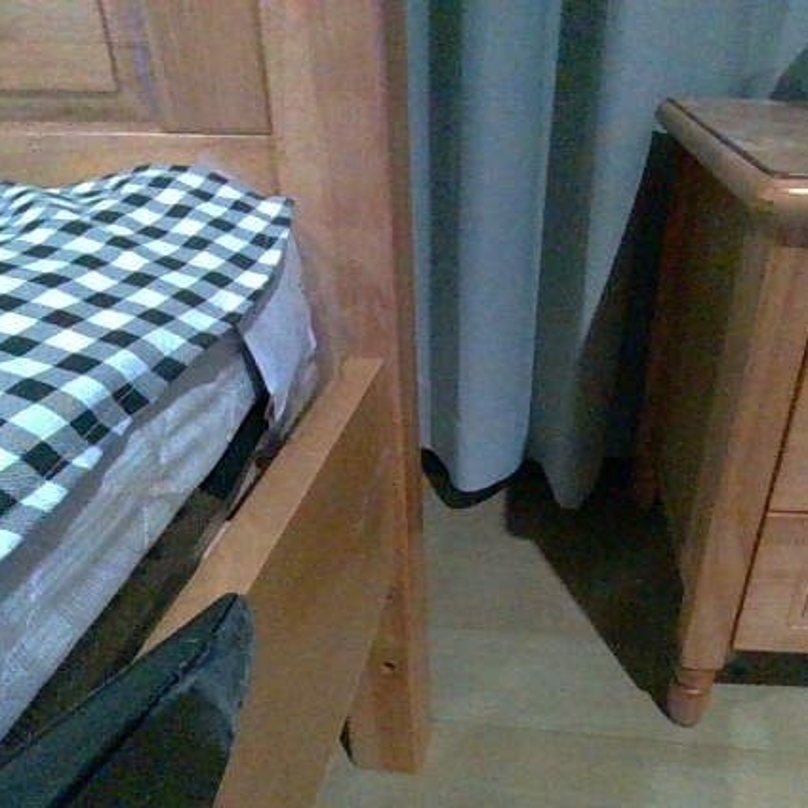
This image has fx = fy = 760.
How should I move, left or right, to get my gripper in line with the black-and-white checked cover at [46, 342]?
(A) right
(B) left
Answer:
(B) left
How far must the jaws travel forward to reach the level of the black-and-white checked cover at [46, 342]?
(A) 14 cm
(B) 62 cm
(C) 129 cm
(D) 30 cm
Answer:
(A) 14 cm
